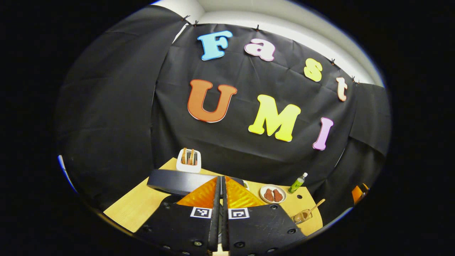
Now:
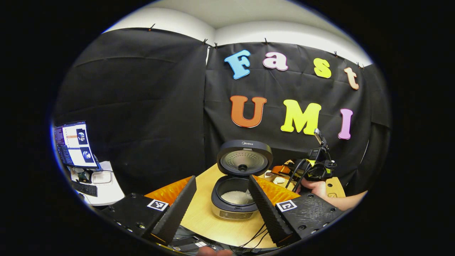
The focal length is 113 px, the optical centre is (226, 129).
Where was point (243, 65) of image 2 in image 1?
[219, 46]
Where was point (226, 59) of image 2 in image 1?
[200, 37]
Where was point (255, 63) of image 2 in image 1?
[234, 46]
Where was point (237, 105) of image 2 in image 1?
[198, 92]
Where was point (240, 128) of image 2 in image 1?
[197, 121]
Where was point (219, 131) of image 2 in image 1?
[170, 124]
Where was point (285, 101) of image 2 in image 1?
[259, 97]
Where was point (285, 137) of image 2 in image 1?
[252, 140]
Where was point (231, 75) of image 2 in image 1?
[200, 55]
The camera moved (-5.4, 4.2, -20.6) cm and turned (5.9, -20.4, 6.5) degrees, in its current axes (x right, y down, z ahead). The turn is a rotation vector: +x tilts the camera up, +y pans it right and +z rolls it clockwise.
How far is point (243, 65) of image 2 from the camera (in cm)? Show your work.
Same point in image 1: (219, 46)
Lens distortion: too large to triangulate
Depth: about 86.3 cm
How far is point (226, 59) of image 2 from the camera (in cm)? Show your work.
Same point in image 1: (200, 37)
Lens distortion: too large to triangulate
Depth: about 88.8 cm
